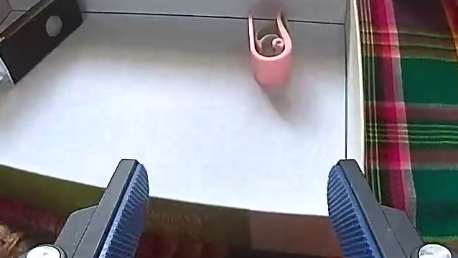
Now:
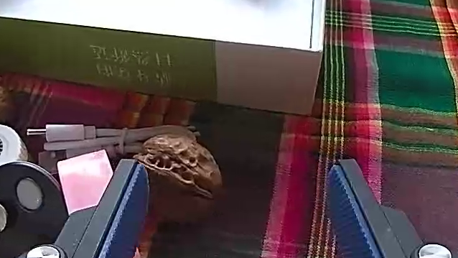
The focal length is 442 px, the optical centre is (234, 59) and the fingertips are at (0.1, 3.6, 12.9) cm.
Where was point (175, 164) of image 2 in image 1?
out of view
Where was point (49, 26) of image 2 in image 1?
[69, 183]
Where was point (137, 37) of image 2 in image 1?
[167, 203]
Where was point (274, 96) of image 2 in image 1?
[310, 246]
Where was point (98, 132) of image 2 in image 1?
out of view
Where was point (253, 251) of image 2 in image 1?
out of view
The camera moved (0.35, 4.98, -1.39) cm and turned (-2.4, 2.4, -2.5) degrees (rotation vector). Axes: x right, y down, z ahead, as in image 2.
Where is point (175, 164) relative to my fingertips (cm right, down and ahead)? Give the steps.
Same point in image 1: out of view, so can't triangulate
Depth by eye: about 13.5 cm
Right of the camera = (x - centre x) * depth / focal length = (175 - 234) * 13.5 / 442 = -1.8 cm
Down from the camera = (y - centre y) * depth / focal length = (164 - 59) * 13.5 / 442 = 3.2 cm
Offset = (right, down, depth) - fingertips = (-1.8, 3.2, 13.5) - (0.1, 3.6, 12.9) = (-1.9, -0.4, 0.6) cm
Between the fingers? maybe
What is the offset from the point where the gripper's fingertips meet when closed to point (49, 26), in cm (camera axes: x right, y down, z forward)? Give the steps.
Same point in image 1: (69, 183)
Lens distortion: too large to triangulate
Depth by eye: about 16.4 cm
Right of the camera: about -7.3 cm
Down from the camera: about -1.3 cm
Offset = (right, down, depth) - fingertips = (-7.3, -1.3, 16.4) - (0.1, 3.6, 12.9) = (-7.4, -4.9, 3.5) cm
Between the fingers? no
